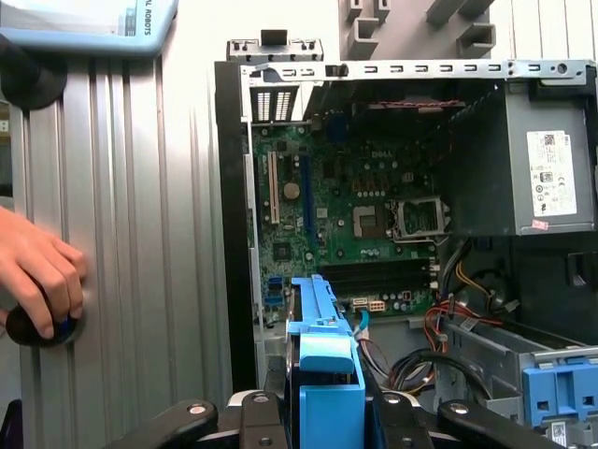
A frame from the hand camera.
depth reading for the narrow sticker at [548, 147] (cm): 33.8
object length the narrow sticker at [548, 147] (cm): 7.8
